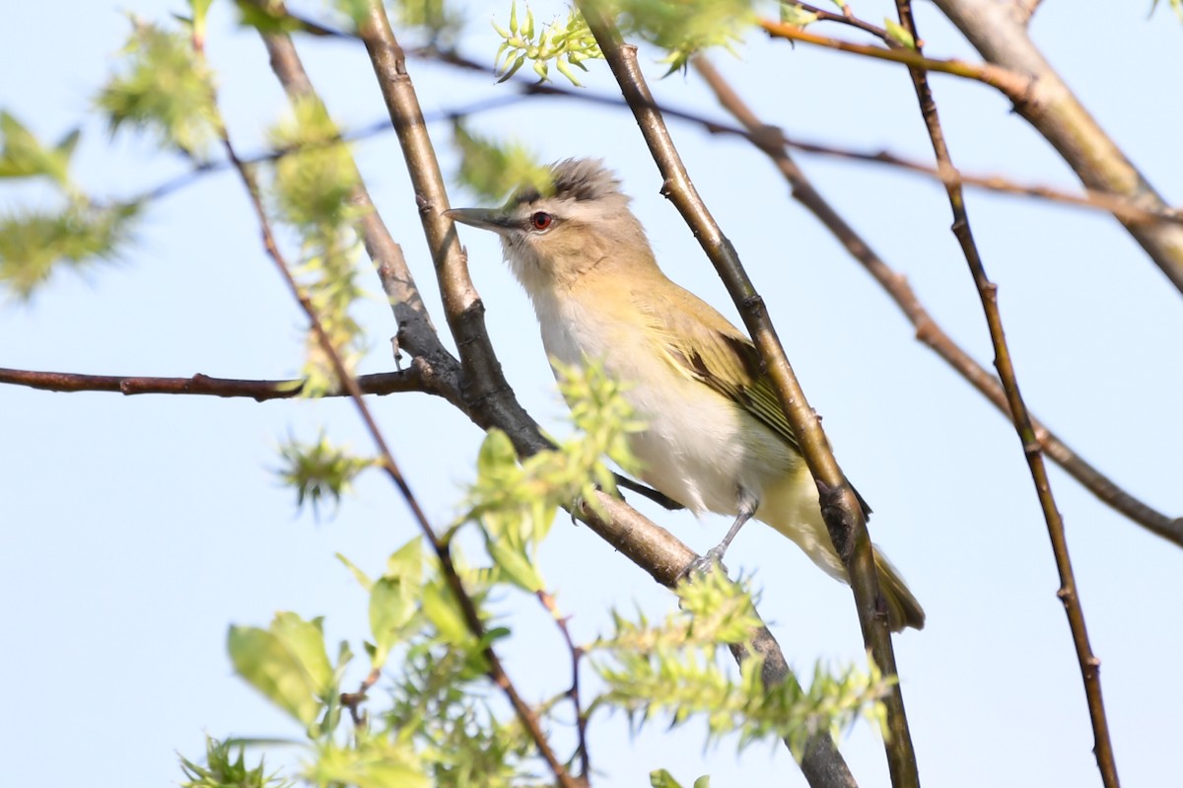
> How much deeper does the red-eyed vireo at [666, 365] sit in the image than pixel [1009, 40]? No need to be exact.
15 cm.
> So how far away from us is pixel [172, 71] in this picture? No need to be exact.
19 cm.
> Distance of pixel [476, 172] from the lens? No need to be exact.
21 cm.
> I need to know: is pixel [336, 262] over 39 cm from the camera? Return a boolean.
False
